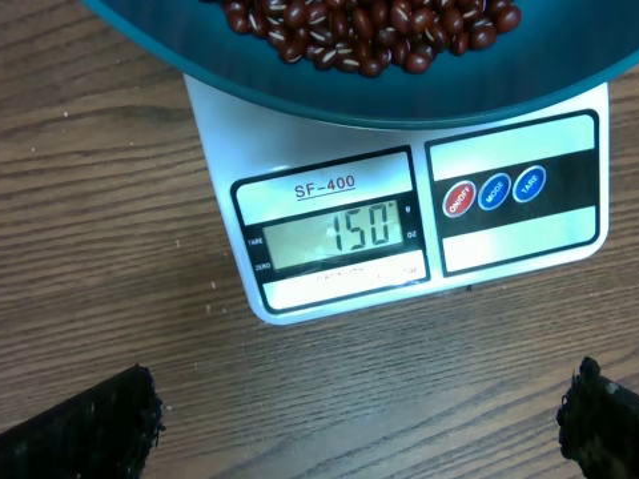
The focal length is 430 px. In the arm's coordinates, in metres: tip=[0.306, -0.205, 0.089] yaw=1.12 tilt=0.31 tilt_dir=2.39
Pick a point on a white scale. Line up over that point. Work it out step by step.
White scale: at (378, 217)
Spot straight below the gripper: (349, 289)
Gap right in the image ≈ 0.011 m
Gap up in the image ≈ 0.030 m
Image right, in the arm's axes = (cos(yaw), sin(yaw)) = (cos(1.12), sin(1.12)) = (0.436, 0.900)
Image up, in the arm's axes = (-sin(yaw), cos(yaw)) = (-0.900, 0.436)
Move = gap right · image right + gap up · image up = 0.011 · (0.436, 0.900) + 0.030 · (-0.900, 0.436) = (-0.022, 0.023) m
Target = tip + move = (0.306, -0.205) + (-0.022, 0.023) = (0.284, -0.182) m
Length of the move = √((-0.022)² + 0.023²) = 0.032 m
Lined up before the move (within 0.02 m)? 0.032 ≥ 0.02, so no
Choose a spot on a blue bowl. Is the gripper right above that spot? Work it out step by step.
Blue bowl: at (579, 40)
Spot straight below the gripper: (349, 289)
Gap right in the image ≈ 0.052 m
Gap up in the image ≈ 0.081 m
Image right, in the arm's axes = (cos(yaw), sin(yaw)) = (cos(1.12), sin(1.12)) = (0.436, 0.900)
Image up, in the arm's axes = (-sin(yaw), cos(yaw)) = (-0.900, 0.436)
Move = gap right · image right + gap up · image up = 0.052 · (0.436, 0.900) + 0.081 · (-0.900, 0.436) = (-0.050, 0.082) m
Target = tip + move = (0.306, -0.205) + (-0.050, 0.082) = (0.256, -0.123) m
Length of the move = √((-0.050)² + 0.082²) = 0.096 m
Lined up (within 0.02 m)? 0.096 ≥ 0.02, so no
